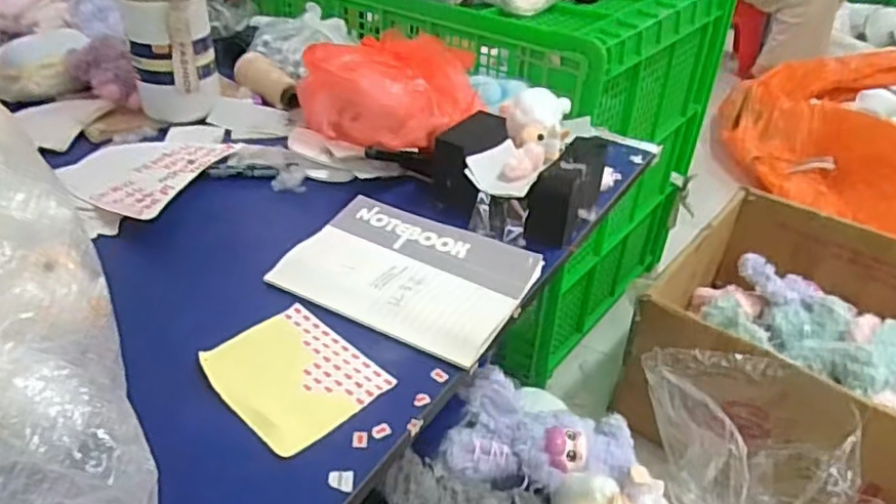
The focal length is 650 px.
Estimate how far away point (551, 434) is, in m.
0.710
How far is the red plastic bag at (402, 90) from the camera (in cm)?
73.6
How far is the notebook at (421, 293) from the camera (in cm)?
56.7
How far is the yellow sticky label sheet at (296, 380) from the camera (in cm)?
47.7
